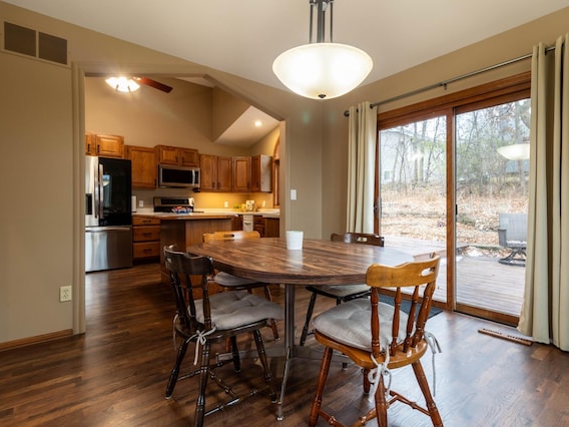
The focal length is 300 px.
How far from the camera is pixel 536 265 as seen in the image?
7.18 feet

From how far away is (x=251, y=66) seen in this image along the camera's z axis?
3.20 metres

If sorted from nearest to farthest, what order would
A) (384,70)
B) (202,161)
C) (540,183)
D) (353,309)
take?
(353,309) → (540,183) → (384,70) → (202,161)

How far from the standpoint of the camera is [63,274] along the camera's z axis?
251cm

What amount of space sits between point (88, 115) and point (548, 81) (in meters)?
6.32

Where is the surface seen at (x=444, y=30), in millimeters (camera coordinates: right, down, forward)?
(1355, -1547, 2515)

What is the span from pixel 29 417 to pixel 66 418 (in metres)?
0.19

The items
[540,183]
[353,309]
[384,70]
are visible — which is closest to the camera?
[353,309]

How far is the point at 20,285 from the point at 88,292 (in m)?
1.47

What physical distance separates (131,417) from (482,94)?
3445 millimetres

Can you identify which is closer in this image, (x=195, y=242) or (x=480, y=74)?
(x=480, y=74)

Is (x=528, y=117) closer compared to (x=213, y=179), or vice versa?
(x=528, y=117)

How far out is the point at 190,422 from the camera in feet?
4.77

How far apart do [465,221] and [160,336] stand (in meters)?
2.91

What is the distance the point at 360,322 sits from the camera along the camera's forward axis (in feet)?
4.51

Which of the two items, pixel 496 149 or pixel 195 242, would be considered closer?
pixel 496 149

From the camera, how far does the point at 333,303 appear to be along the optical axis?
3192 mm

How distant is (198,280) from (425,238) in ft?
8.11

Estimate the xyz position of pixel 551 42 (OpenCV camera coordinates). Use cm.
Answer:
(203, -129, 221)

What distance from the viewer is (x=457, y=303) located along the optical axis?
114 inches

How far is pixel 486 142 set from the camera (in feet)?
8.95

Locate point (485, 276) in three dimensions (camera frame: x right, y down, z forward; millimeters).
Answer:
(1891, 589, 2774)

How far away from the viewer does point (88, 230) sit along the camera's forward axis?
4.77 m
